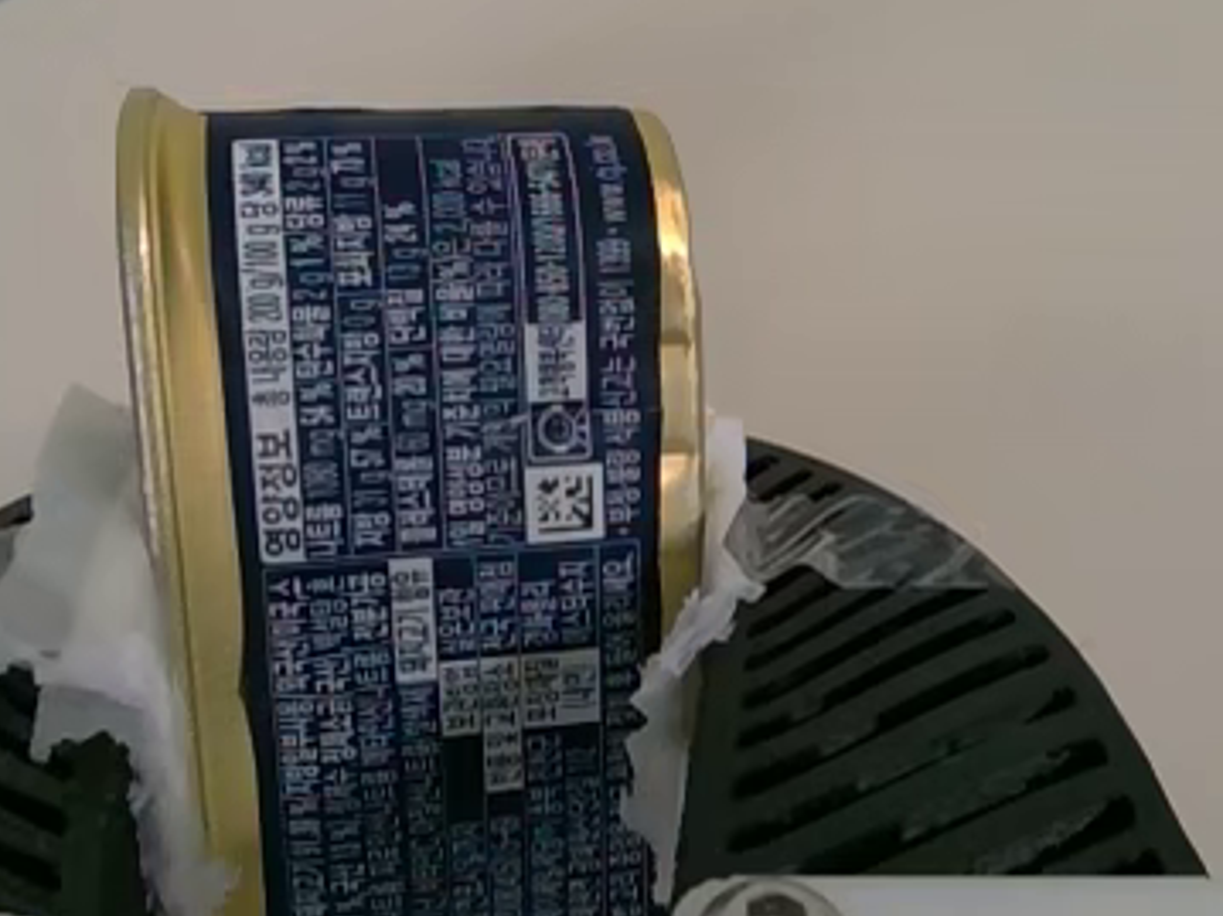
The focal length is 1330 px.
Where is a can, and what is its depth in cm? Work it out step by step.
Position in the image: (420, 355)
Opposite edges: (163, 589), (698, 535)
Apparent size = √((698 − 163)² + (589 − 535)²) = 538 px
Real size ≈ 4.4 cm
Distance from the camera = focal length × real size / apparent size = 1330 × 4.4 / 538 = 10.9 cm
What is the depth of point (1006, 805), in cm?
8.5
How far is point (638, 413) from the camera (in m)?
0.11
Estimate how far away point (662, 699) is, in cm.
11.0
